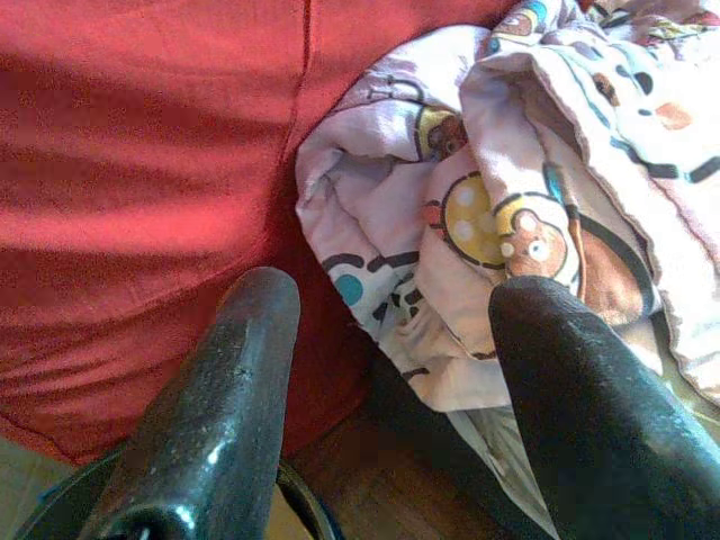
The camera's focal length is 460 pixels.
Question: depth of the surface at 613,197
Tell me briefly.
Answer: 0.289 m from the camera.

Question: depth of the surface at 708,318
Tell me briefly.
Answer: 0.309 m from the camera.

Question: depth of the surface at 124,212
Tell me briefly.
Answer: 0.245 m from the camera.

